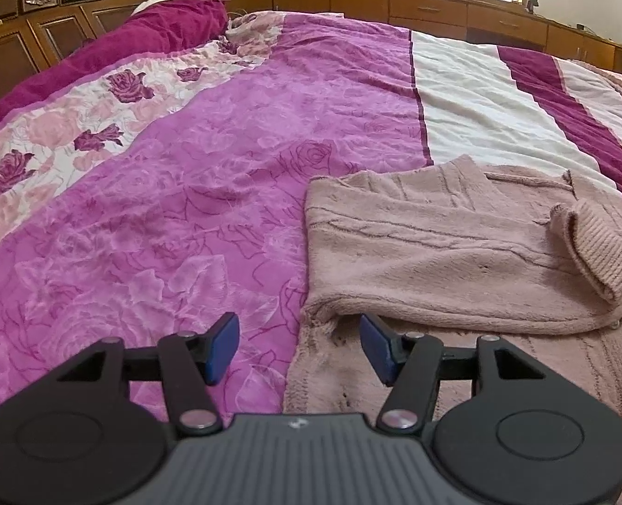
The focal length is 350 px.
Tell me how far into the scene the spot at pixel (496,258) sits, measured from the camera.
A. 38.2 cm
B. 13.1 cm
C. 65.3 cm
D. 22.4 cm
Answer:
D
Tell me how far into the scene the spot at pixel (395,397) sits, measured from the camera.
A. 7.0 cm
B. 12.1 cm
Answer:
A
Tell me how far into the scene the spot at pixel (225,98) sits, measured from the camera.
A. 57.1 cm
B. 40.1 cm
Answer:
A
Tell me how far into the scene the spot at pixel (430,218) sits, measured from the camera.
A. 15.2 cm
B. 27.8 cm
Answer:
B
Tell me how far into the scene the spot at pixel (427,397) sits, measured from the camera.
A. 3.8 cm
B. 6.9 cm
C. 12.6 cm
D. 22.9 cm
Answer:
B
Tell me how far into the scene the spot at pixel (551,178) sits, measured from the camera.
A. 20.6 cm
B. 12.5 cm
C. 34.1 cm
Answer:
C
